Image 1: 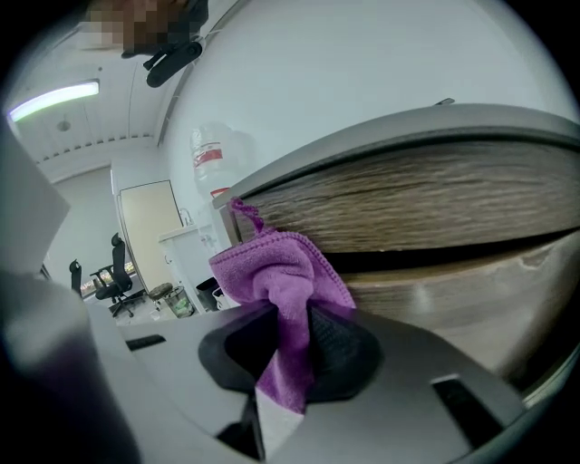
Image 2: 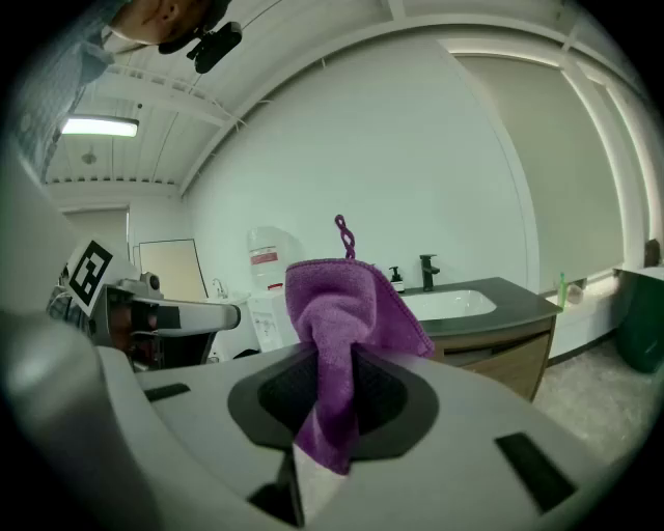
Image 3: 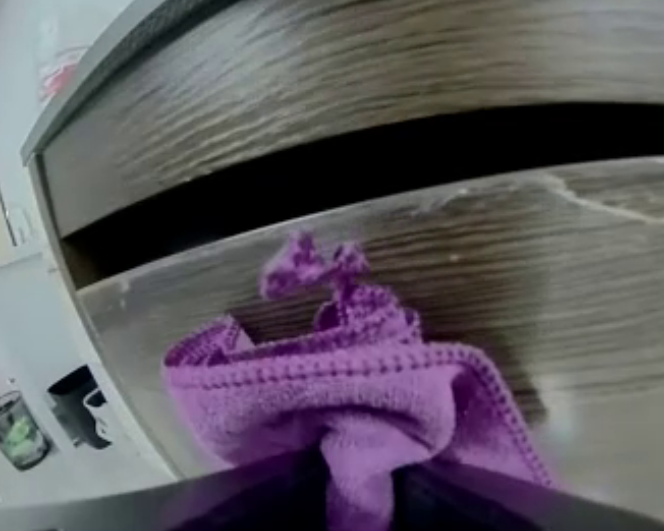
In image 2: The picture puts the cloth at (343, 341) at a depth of 89 millimeters.
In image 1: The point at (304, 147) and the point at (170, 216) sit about 3057 millimeters from each other.
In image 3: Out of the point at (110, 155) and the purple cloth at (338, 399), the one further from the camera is the point at (110, 155).
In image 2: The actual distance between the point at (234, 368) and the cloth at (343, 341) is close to 61 millimeters.
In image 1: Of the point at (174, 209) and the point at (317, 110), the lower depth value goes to the point at (317, 110).
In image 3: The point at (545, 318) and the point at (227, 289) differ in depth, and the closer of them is the point at (545, 318).
